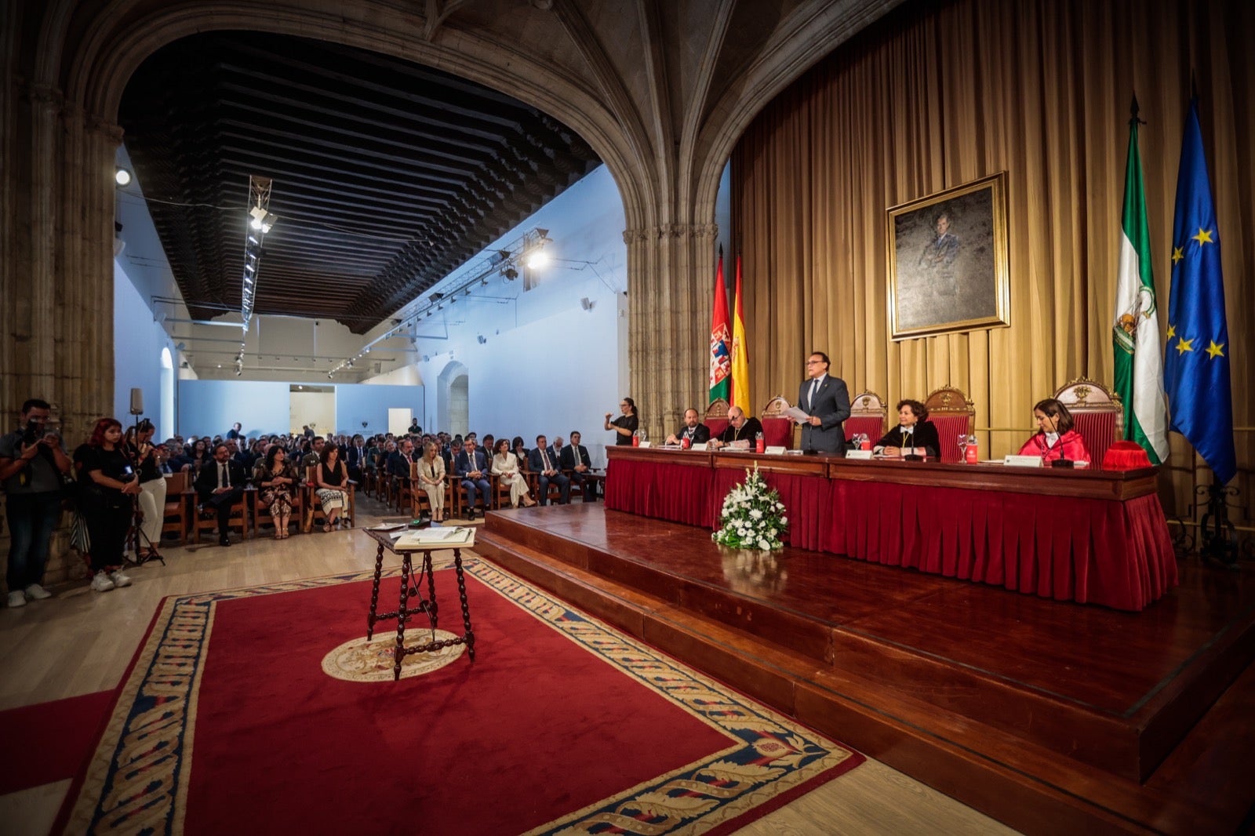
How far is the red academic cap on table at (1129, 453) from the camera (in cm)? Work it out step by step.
Edges: (1101, 466), (1149, 459)
Real size ≈ 23.8 cm
Apparent size = √((1149 - 1101)² + (466 - 459)²) = 49 px
Focal length ≈ 600 px
Distance = focal length · real size / apparent size = 600 · 23.8 / 49 = 291.4 cm
